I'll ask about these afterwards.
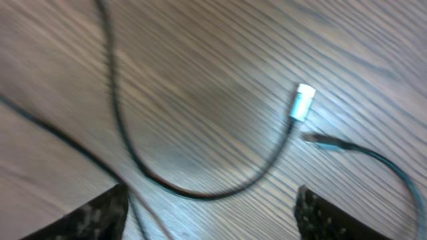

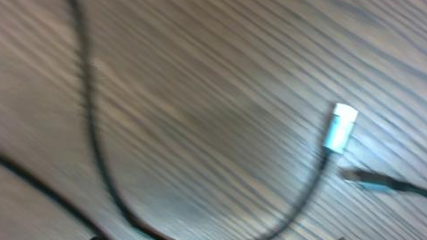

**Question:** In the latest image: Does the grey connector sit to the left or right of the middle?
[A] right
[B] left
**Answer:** A

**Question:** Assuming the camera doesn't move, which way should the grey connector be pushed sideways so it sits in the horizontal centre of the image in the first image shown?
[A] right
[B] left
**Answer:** B

